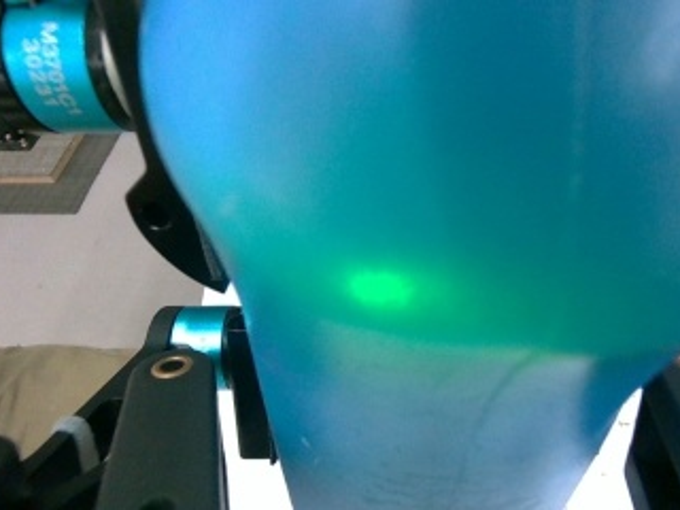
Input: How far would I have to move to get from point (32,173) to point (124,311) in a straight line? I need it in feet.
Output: 2.1 ft
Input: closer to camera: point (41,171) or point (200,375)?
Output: Point (200,375)
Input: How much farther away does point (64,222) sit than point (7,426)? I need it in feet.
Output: 3.1 ft
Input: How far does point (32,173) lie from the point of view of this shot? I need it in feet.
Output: 4.6 ft
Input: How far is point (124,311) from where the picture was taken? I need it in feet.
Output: 3.6 ft
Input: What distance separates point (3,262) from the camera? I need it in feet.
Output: 3.9 ft
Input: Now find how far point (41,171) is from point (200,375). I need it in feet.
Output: 5.3 ft
